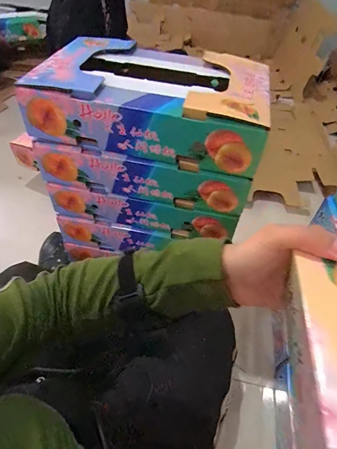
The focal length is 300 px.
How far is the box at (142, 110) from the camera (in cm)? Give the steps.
Edges: (15, 83), (269, 129)
True size ≈ 48.2 cm
Size in the image = √((269 - 15)² + (129 - 83)²) = 258 px
Depth = focal length × true size / size in the image = 300 × 48.2 / 258 = 56.0 cm
